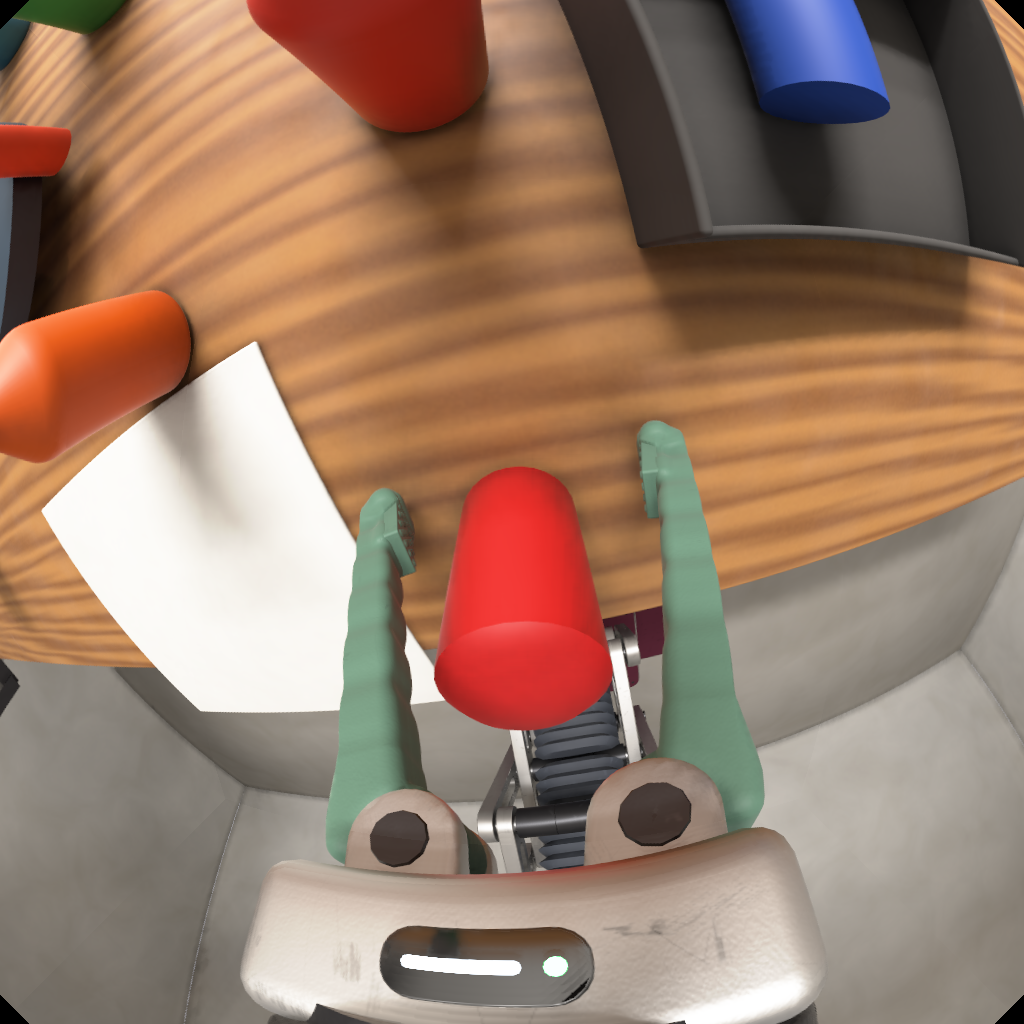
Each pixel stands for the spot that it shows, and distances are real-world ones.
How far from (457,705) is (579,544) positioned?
69 mm

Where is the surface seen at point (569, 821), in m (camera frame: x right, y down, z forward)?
(0.072, 0.387, 0.430)

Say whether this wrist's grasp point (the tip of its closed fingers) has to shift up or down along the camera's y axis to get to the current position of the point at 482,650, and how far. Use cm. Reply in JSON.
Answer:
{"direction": "down", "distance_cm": 4.8}

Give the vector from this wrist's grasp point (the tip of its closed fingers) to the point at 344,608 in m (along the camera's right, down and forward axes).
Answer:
(-0.097, 0.067, 0.047)

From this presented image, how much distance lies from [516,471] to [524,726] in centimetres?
10.0

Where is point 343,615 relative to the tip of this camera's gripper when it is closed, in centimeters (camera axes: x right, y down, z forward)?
(-9.9, 7.2, 5.0)

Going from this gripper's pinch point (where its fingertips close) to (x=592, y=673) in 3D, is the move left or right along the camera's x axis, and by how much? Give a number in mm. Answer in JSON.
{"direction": "right", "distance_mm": 18}

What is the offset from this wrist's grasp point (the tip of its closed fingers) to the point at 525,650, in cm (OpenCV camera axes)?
(0.0, 4.7, -7.2)

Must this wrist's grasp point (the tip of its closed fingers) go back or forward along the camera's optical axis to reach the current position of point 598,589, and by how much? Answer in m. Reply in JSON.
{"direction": "forward", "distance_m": 0.042}

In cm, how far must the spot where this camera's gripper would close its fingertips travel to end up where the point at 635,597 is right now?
9.8

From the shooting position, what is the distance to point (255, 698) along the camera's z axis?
0.278 meters

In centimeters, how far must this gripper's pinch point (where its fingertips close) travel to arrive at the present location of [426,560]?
6.7

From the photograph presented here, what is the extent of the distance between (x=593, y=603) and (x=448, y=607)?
0.043 m

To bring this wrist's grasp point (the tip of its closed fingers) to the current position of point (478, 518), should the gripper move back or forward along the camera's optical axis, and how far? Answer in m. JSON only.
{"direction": "back", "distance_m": 0.020}

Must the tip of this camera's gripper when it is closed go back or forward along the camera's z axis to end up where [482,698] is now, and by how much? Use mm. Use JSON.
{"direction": "back", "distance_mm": 61}

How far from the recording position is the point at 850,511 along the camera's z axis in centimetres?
19.1

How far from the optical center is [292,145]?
10.5cm

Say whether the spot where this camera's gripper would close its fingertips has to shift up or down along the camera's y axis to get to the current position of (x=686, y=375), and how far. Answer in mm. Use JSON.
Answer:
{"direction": "up", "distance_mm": 43}

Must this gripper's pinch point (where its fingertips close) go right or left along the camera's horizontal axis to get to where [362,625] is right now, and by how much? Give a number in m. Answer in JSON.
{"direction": "left", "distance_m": 0.041}

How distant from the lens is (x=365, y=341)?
151 millimetres
